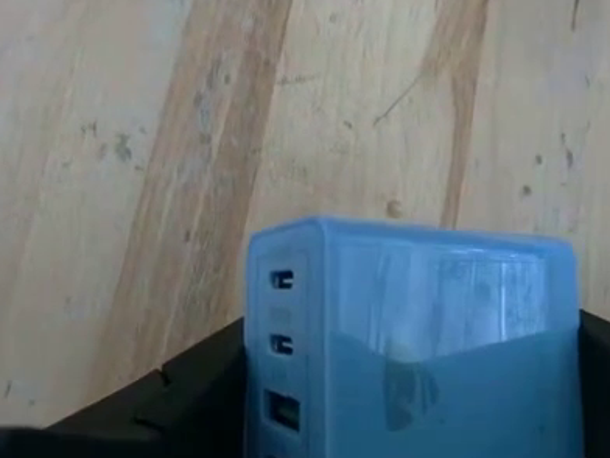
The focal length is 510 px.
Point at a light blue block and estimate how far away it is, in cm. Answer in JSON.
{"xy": [425, 315], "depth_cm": 7.6}
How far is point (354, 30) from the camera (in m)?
0.114
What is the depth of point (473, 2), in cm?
11.7
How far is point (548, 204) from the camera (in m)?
0.114
